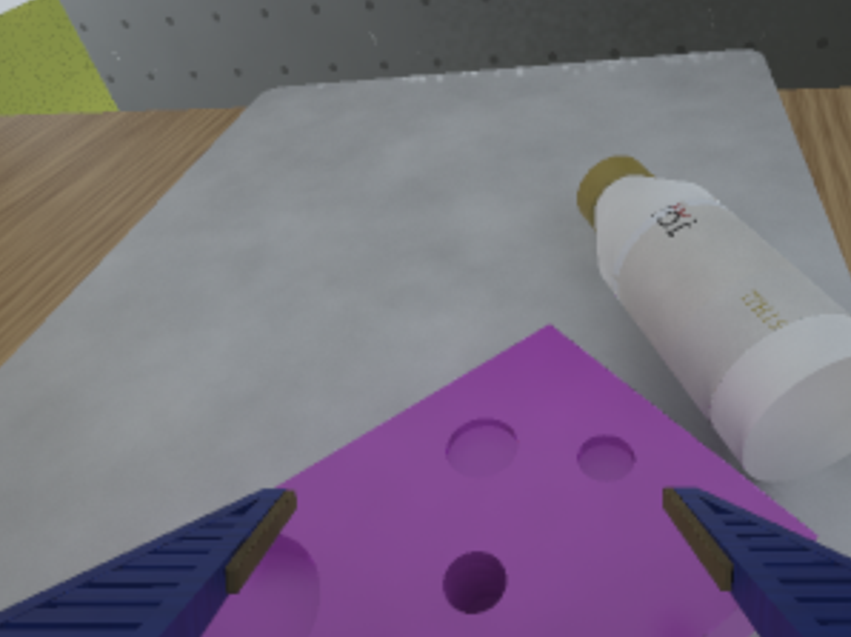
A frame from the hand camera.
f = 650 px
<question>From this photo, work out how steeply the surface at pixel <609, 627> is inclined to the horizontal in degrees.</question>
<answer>0</answer>
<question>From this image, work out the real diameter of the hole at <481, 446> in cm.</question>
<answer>2</answer>
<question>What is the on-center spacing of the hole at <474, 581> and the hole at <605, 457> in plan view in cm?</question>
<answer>4</answer>
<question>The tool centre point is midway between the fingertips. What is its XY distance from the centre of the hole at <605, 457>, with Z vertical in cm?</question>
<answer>4</answer>
